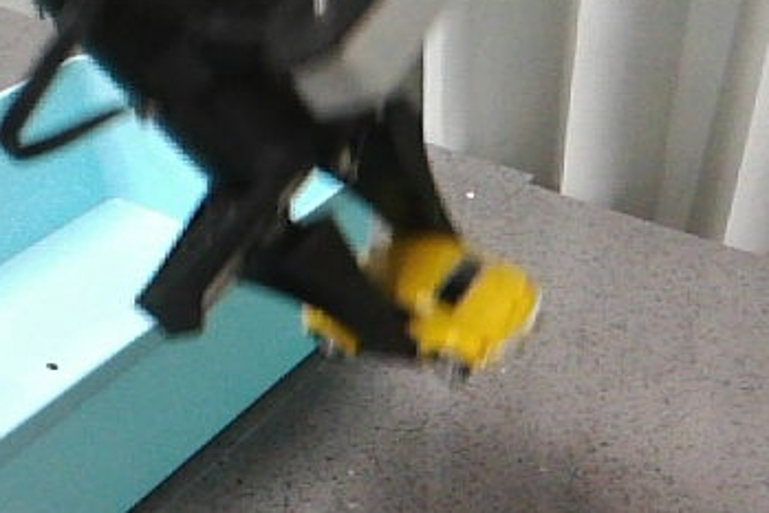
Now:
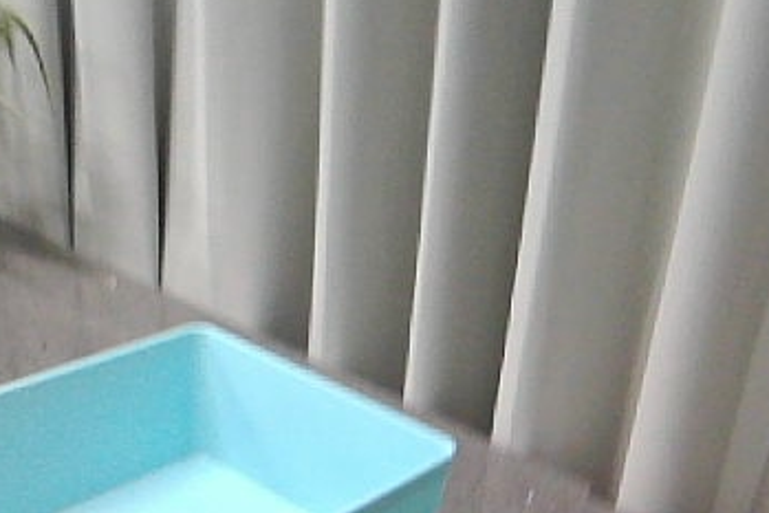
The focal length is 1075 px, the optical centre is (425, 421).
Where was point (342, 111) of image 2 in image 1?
out of view
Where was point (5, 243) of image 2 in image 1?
out of view
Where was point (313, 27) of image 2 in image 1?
out of view
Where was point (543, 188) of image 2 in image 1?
out of view
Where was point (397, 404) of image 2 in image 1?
hidden
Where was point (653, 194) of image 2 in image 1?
out of view
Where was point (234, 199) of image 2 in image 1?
out of view
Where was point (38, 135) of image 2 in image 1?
out of view
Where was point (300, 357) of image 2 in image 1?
hidden
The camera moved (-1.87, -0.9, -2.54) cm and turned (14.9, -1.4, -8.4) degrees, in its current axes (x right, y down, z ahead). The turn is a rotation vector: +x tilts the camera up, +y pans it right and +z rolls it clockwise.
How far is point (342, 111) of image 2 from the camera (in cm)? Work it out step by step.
Match in image 1: out of view, so can't triangulate
Depth by eye ≈ 83.3 cm
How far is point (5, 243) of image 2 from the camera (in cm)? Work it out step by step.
Match in image 1: out of view, so can't triangulate
Depth by eye ≈ 117.0 cm
